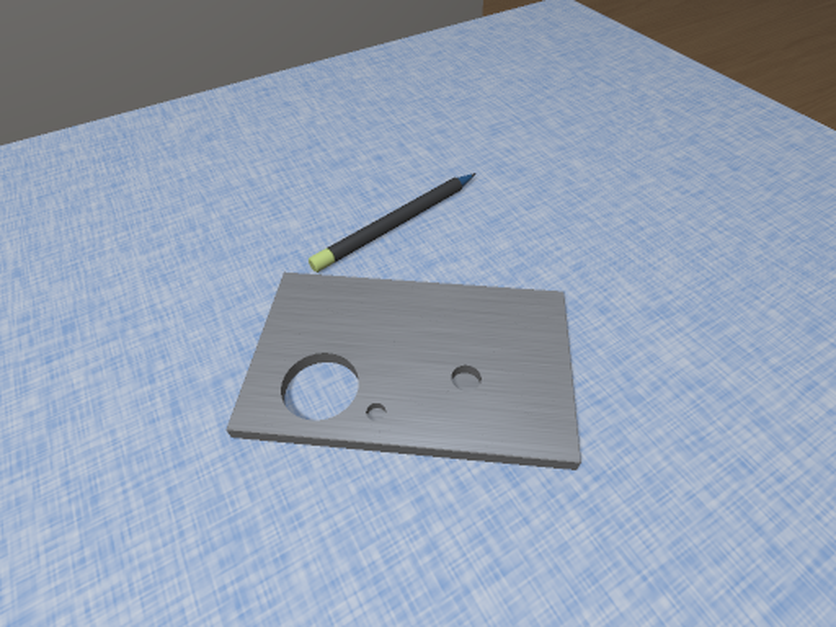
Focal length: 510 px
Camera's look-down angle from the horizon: 51°
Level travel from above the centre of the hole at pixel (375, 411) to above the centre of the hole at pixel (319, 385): 3 cm
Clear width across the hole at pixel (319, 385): 4 cm
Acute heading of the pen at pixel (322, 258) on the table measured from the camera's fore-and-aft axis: 50°
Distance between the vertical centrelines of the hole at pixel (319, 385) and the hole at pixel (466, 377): 7 cm
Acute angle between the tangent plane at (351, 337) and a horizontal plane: 0°
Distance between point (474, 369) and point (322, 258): 12 cm
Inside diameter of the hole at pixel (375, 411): 1 cm
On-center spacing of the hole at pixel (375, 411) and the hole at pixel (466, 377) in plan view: 5 cm
